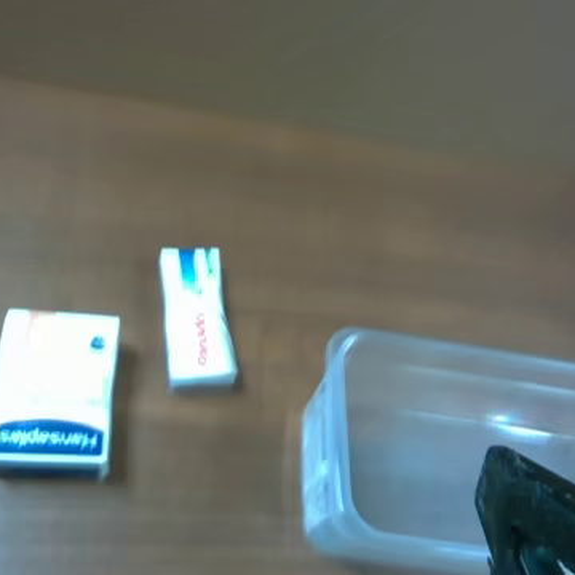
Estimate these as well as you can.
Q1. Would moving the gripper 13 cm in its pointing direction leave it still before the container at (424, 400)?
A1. Yep

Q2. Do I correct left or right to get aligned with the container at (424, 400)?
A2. Right

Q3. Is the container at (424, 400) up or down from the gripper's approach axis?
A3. Down

